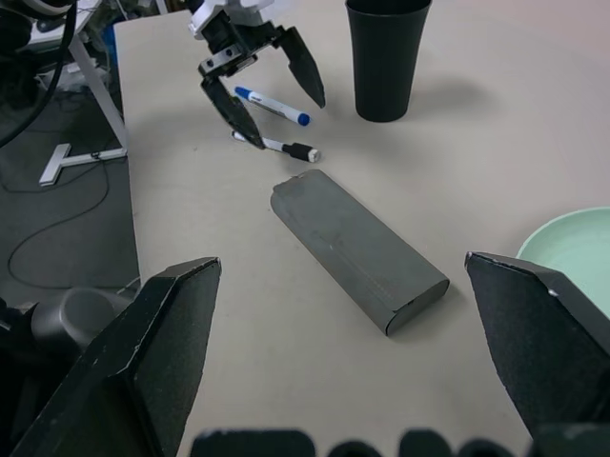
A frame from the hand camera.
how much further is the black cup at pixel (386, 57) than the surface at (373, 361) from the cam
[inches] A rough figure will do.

4 in

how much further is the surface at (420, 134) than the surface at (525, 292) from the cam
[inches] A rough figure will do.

12 in

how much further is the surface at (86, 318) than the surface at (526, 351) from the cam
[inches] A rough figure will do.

12 in

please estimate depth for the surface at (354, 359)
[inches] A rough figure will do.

9 in

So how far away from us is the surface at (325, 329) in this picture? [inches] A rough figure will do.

10 in

